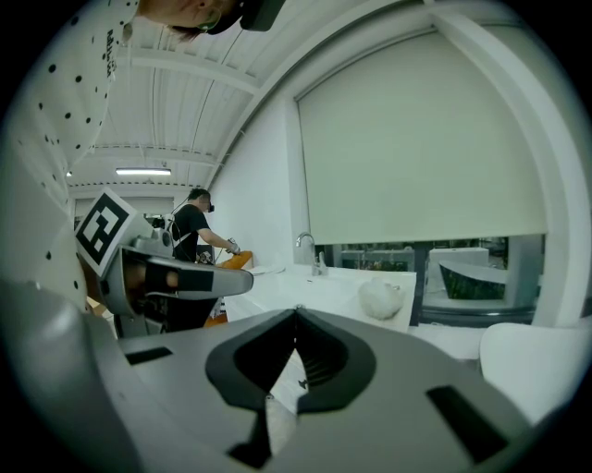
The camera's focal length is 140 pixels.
Based on this photo, what's the distance between the spot at (363, 256) and the spot at (301, 224)? Use centimetres. Number only.
58.3

What is the depth value of the spot at (301, 224)? Use centimetres. Number only.
113.7

Does the camera see the spot at (297, 123) from a shorter distance than the spot at (207, 145)? Reply YES or NO.
YES

How far is the spot at (324, 154) from where the picture was taken? Use centimetres. Number only.
103.3

